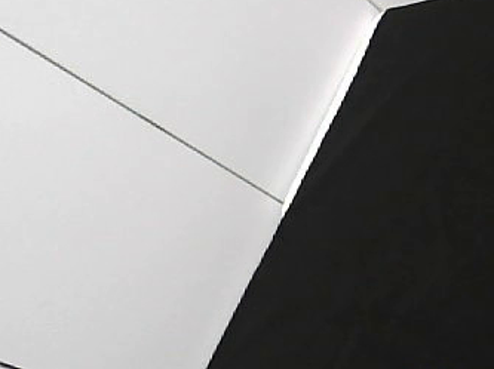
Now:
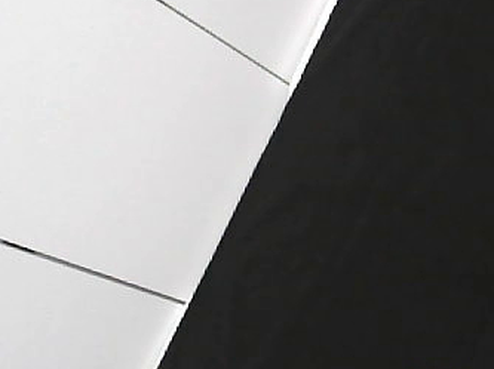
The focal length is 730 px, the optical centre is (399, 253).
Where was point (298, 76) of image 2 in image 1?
[293, 193]
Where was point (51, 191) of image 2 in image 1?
[45, 311]
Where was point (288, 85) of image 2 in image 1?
[281, 203]
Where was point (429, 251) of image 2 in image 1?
[418, 367]
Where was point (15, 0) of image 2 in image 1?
[23, 131]
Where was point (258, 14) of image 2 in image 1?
[254, 139]
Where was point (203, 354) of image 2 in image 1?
out of view
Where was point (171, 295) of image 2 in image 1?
out of view
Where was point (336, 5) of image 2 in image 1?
[328, 130]
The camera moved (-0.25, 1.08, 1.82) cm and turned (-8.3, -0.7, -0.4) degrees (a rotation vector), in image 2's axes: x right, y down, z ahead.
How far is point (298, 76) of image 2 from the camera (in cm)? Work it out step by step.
In image 1: (293, 193)
Lens distortion: small
With the camera's turn undone = (293, 193) rotated by (8.3, 0.7, 0.4) degrees = (301, 84)
Disparity in y = 84 - 76 = 8 px, too small to triangulate
Estimated depth ≈ 108.1 cm
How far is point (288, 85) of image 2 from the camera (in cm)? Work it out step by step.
In image 1: (281, 203)
Lens distortion: small
With the camera's turn undone = (281, 203) rotated by (8.3, 0.7, 0.4) degrees = (289, 94)
Disparity in y = 94 - 85 = 9 px, too small to triangulate
Estimated depth ≈ 107.5 cm
